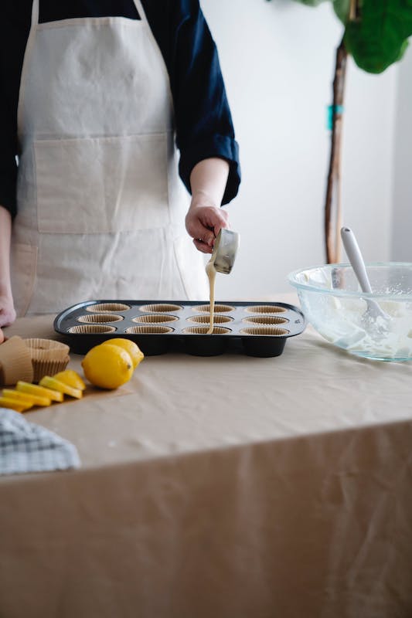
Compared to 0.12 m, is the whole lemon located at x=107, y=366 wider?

nope

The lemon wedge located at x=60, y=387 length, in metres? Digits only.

0.06

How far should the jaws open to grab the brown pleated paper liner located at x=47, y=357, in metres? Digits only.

0.06

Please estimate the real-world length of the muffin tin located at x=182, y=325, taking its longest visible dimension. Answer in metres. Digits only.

0.40

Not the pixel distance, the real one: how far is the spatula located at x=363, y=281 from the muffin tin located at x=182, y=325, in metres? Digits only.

0.30

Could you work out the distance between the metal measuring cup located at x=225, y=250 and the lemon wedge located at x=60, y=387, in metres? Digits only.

0.33

